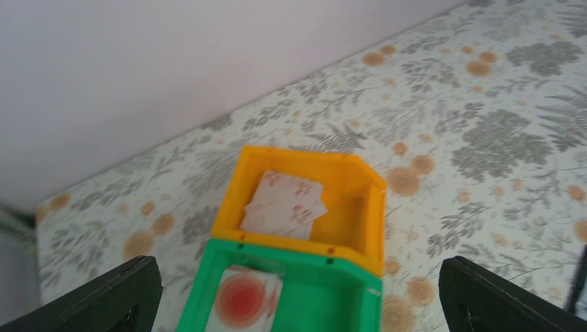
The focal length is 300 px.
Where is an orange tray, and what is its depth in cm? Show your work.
Position in the image: (347, 229)
Endpoints: (230, 184), (382, 219)
Span in the image = √((382 − 230)² + (219 − 184)²) = 156 px
Actual span ≈ 18.0 cm
Distance from the camera = focal length × actual span / span in the image = 300 × 18.0 / 156 = 34.6 cm
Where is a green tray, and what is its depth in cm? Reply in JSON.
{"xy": [331, 292], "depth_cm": 33.5}
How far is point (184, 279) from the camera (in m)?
0.360
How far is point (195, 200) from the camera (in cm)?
42.1
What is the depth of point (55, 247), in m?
0.399
